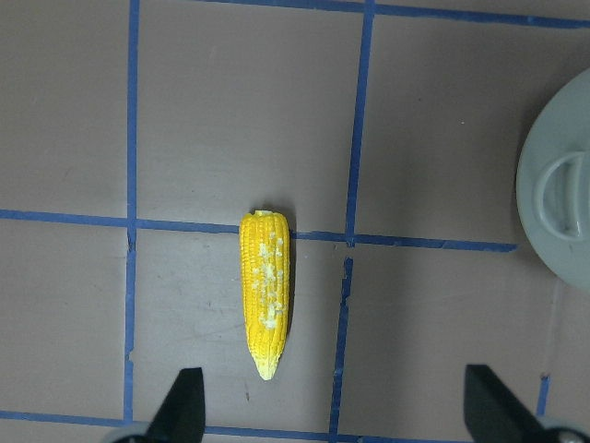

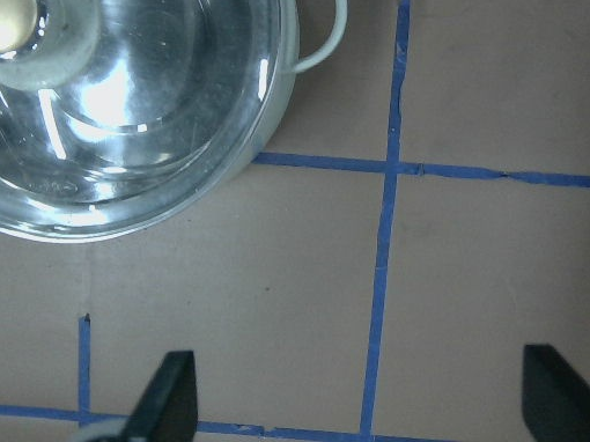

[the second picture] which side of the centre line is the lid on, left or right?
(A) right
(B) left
(B) left
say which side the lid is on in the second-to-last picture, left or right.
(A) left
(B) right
(B) right
